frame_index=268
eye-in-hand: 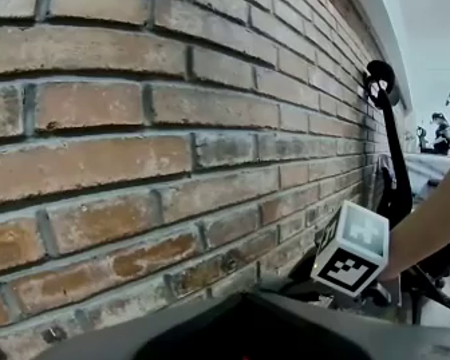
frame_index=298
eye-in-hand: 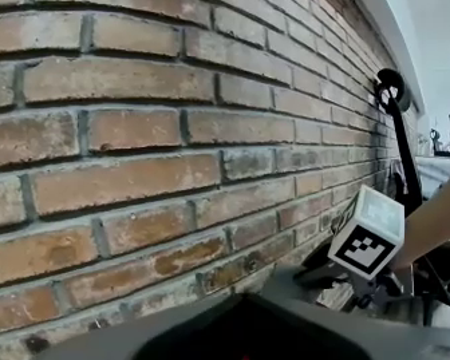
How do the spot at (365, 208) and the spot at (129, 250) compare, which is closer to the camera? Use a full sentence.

Measured from the camera, the closer of the spot at (365, 208) and the spot at (129, 250) is the spot at (365, 208).

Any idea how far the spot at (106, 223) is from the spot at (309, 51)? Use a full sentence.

A straight line from the spot at (106, 223) to the spot at (309, 51) would be 54.0 cm long.

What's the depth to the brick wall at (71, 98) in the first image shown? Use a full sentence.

The scene depth at the brick wall at (71, 98) in the first image shown is 16.6 cm.

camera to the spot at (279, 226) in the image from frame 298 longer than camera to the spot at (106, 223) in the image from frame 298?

yes

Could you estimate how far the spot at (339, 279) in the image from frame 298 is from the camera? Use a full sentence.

The camera is separated from the spot at (339, 279) in the image from frame 298 by 23.4 cm.

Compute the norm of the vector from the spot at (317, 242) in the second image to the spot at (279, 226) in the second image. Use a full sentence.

Going straight from the spot at (317, 242) in the second image to the spot at (279, 226) in the second image covers 19.7 cm.

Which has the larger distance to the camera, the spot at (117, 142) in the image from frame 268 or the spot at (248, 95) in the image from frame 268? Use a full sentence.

Of the spot at (117, 142) in the image from frame 268 and the spot at (248, 95) in the image from frame 268, the one sitting further away is the spot at (248, 95) in the image from frame 268.

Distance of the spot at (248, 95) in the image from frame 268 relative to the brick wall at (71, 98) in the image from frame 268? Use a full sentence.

The direct distance between the brick wall at (71, 98) in the image from frame 268 and the spot at (248, 95) in the image from frame 268 works out to 24.3 cm.

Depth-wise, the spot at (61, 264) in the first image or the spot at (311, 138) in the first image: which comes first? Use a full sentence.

Checking the spot at (61, 264) in the first image against the spot at (311, 138) in the first image, the one with less depth is the spot at (61, 264) in the first image.

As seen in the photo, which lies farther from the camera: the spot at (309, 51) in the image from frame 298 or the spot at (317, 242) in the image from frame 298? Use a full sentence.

From the camera's viewpoint, the farther of the spot at (309, 51) in the image from frame 298 and the spot at (317, 242) in the image from frame 298 is the spot at (317, 242) in the image from frame 298.

